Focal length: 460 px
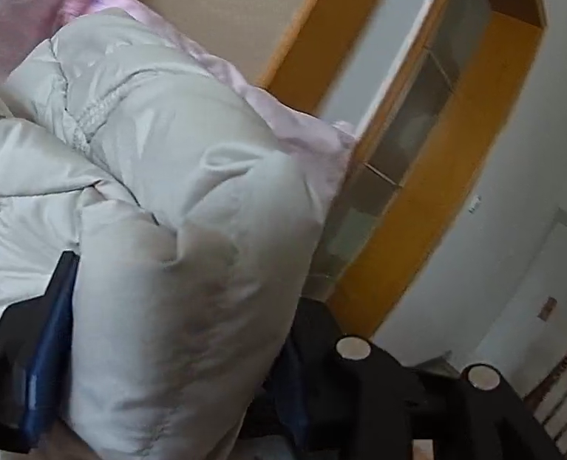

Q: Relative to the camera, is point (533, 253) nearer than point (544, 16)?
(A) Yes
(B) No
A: (B)
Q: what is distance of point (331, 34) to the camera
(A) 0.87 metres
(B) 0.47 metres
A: (A)
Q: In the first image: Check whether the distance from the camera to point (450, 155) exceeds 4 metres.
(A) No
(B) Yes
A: (A)
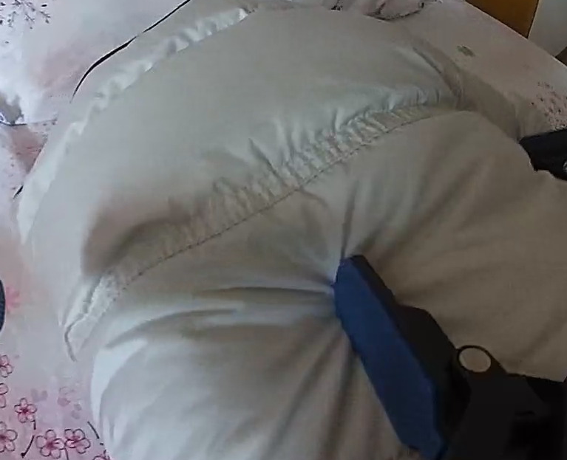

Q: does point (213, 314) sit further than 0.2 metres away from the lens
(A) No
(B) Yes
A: (A)
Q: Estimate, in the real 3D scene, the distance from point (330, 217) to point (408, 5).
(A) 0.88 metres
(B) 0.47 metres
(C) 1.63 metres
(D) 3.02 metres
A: (B)
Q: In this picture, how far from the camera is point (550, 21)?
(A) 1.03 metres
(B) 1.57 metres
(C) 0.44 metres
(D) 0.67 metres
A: (B)
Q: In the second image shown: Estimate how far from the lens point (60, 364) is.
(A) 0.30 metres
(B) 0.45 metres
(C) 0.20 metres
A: (C)
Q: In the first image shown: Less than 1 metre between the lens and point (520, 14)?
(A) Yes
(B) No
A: (B)
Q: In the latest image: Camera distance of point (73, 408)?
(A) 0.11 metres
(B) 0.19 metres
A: (B)
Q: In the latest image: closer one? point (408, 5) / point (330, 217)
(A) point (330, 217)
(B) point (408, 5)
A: (A)
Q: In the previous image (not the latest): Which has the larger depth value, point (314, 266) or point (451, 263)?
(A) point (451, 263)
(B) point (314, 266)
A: (A)
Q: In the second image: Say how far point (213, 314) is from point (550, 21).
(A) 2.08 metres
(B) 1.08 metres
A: (A)
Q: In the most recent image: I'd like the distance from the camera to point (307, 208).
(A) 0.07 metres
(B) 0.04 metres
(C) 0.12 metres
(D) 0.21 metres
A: (C)
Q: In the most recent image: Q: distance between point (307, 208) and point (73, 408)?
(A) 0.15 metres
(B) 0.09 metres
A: (A)
